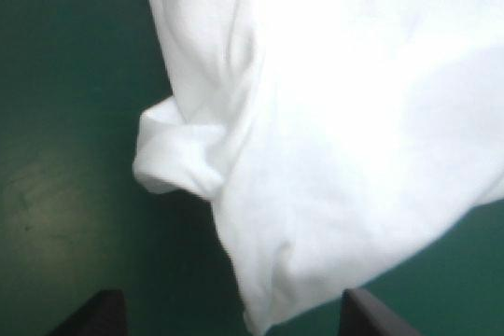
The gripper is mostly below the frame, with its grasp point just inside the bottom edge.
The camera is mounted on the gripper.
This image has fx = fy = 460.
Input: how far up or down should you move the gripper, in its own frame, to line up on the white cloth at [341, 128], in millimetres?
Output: About 43 millimetres up.
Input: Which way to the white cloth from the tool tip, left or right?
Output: Should be right.
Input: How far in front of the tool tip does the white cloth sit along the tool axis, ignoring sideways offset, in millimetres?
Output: 39 millimetres.
